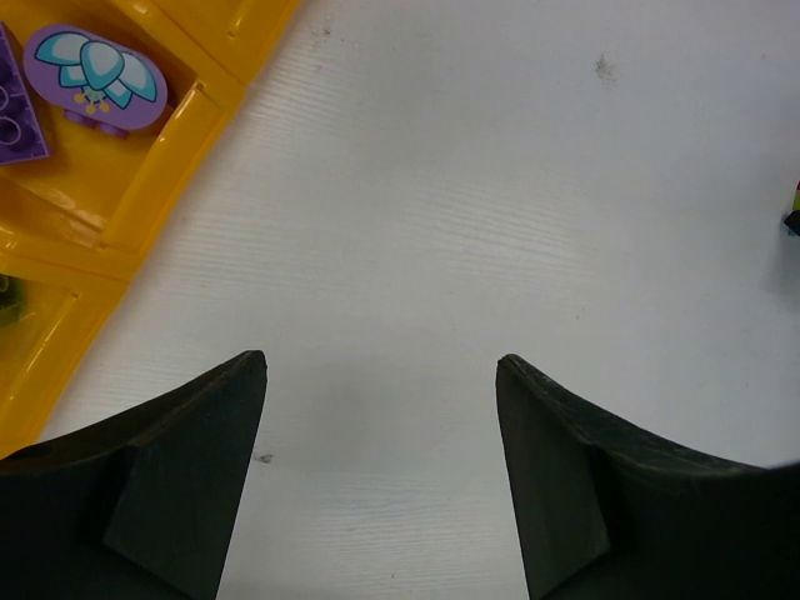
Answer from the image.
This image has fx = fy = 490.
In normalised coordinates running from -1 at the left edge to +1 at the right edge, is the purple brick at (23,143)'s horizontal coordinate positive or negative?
negative

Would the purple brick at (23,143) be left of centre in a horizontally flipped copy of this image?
no

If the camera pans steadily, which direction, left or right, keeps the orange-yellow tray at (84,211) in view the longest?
left

